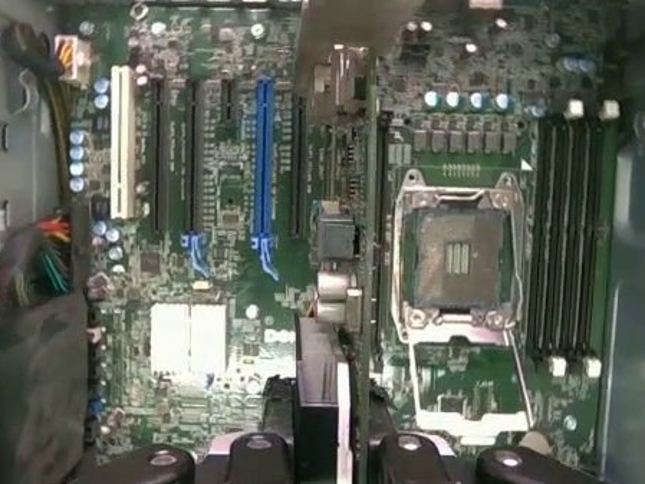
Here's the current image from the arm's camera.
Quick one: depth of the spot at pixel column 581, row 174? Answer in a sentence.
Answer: Seen from the camera, the spot at pixel column 581, row 174 lies at a depth of 33.5cm.
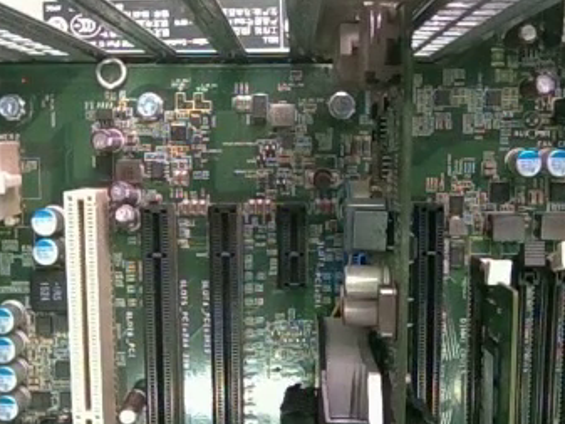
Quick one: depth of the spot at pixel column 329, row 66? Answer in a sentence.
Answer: Seen from the camera, the spot at pixel column 329, row 66 lies at a depth of 20.0cm.
